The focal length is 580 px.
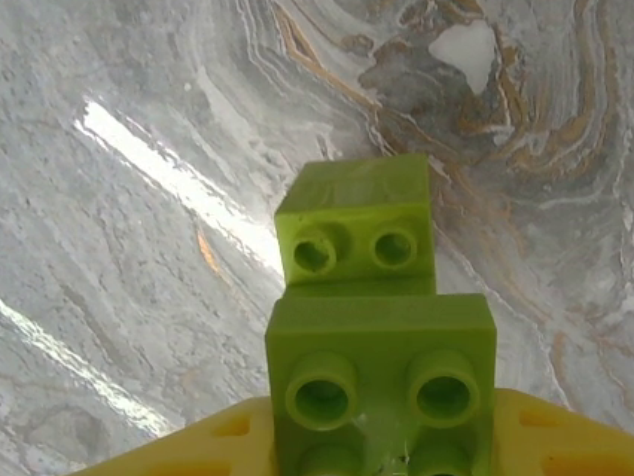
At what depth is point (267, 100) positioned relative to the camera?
0.612ft

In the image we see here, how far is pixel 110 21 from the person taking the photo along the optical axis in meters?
0.185

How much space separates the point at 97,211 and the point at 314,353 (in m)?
0.155

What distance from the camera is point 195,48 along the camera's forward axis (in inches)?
7.23

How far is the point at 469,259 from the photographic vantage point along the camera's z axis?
0.647ft

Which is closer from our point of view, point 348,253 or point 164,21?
point 348,253

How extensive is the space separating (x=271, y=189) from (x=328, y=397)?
12.4 centimetres

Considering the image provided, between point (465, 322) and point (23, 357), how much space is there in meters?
0.217

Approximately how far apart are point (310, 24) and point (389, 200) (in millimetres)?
85

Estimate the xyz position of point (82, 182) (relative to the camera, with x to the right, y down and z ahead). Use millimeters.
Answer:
(-80, -20, 209)

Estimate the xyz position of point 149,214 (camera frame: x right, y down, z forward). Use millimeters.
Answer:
(-58, -8, 210)

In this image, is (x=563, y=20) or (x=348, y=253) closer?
(x=348, y=253)

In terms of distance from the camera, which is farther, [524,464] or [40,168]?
[40,168]

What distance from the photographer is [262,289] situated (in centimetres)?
21.5

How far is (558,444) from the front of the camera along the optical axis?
2.82 inches

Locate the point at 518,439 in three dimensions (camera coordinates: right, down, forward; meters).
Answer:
(0.026, 0.026, 0.073)

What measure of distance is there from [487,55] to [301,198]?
87 mm

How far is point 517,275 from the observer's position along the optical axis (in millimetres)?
197

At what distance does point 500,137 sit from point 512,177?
14 mm

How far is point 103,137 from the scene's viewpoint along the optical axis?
7.90 inches

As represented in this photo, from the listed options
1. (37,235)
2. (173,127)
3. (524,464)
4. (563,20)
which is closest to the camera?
(524,464)

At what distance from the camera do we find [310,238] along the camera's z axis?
0.370ft

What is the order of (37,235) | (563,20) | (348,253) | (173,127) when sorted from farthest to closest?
1. (37,235)
2. (173,127)
3. (563,20)
4. (348,253)
